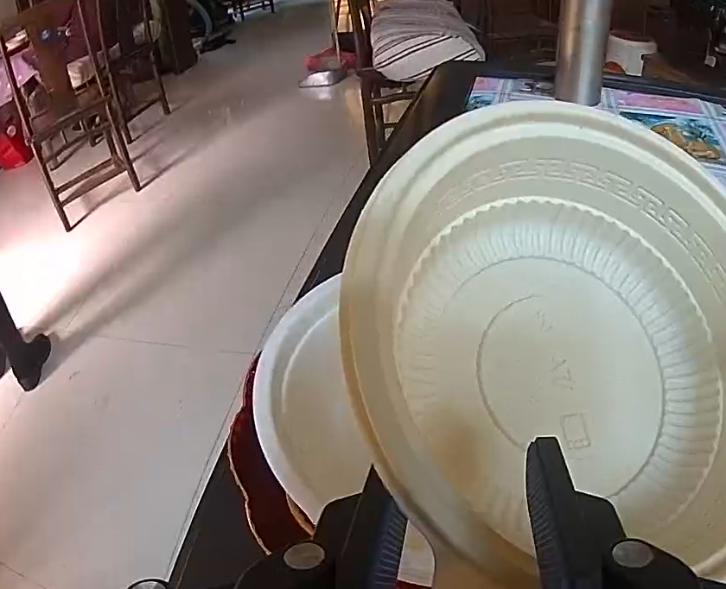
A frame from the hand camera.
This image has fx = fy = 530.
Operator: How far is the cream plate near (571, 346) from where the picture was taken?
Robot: About 0.5 feet.
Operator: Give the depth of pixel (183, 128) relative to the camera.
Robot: It's 9.3 feet away.
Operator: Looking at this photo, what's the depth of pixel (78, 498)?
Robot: Roughly 3.8 feet from the viewpoint.
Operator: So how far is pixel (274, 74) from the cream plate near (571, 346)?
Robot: About 11.7 feet apart.
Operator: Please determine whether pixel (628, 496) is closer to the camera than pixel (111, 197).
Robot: Yes
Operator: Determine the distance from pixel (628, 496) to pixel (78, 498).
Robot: 4.5 feet or so.
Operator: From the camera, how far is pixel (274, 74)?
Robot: 10.9 feet from the camera.
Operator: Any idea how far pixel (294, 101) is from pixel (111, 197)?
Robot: It comes to 3.7 feet.
